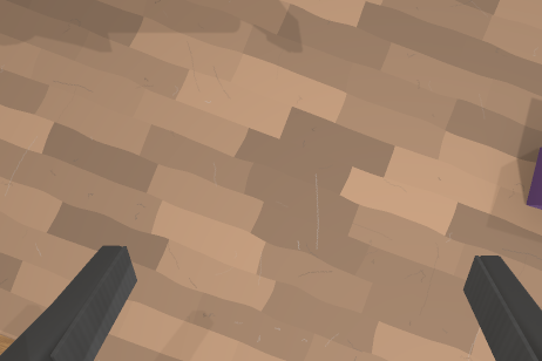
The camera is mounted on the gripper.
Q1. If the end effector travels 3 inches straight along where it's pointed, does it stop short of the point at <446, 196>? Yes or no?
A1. yes

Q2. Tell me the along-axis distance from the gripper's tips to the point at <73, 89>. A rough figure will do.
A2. 7 inches

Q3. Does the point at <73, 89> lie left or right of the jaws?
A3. left

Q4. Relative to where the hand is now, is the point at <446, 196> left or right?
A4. right

